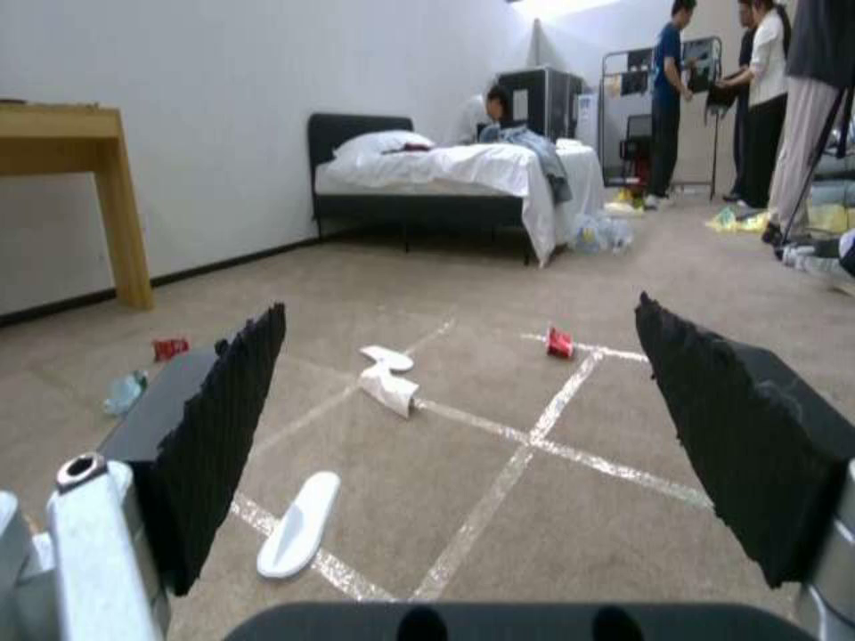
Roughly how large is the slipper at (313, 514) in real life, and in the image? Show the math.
True size ≈ 25.1 cm
Edges: (270, 578), (338, 477)
Size in the image = √((338 - 270)² + (578 - 477)²) = 122 px
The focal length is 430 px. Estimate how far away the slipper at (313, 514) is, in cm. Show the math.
Distance from the camera = focal length × true size / size in the image = 430 × 25.1 / 122 = 88.5 cm
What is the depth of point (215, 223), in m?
3.015
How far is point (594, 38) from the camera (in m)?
6.310
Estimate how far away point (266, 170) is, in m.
3.318
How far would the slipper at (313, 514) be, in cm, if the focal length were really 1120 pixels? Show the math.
Distance from the camera = focal length × true size / size in the image = 1120 × 25.1 / 122 = 230.4 cm
